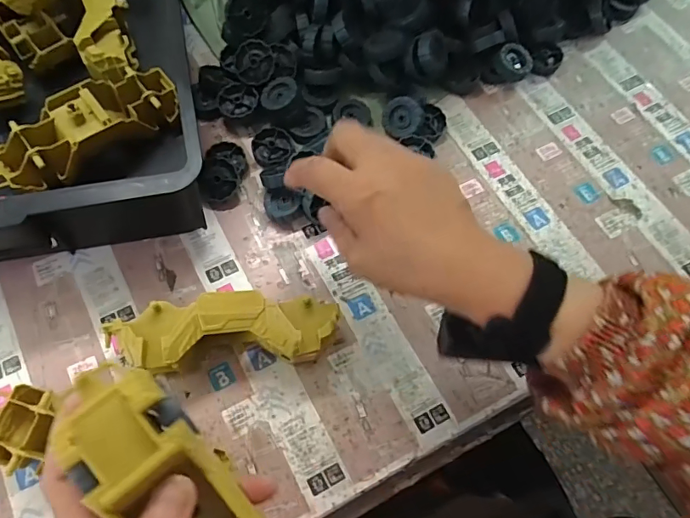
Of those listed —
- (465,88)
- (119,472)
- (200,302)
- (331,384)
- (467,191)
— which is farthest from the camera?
(465,88)

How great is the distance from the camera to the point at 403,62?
47.7 cm

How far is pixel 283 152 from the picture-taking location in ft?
1.51

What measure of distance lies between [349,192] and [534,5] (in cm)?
36.4

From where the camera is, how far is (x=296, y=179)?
33.5 centimetres

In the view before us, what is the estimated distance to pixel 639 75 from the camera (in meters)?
0.55

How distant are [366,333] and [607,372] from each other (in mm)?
178

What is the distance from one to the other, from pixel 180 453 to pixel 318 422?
171mm

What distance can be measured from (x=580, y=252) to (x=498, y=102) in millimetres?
178

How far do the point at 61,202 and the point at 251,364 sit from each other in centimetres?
18.5

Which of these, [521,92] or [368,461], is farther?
[521,92]

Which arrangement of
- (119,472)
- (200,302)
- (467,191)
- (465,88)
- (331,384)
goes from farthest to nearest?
(465,88) > (467,191) > (331,384) > (200,302) > (119,472)

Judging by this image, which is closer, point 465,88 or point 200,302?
point 200,302

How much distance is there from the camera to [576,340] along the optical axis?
0.935 feet

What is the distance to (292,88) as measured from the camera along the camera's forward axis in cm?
44.8

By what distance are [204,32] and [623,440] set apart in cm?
52.3

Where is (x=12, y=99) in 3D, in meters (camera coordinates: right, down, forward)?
(-0.316, -0.150, 0.429)

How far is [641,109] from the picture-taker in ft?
1.73

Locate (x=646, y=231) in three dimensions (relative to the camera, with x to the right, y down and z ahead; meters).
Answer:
(0.270, -0.023, 0.469)

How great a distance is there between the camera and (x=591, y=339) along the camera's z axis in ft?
0.93

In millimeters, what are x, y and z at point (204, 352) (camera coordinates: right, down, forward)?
(-117, 77, 380)

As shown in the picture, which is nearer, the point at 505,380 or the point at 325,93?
the point at 505,380

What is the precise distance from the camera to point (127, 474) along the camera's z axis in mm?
200
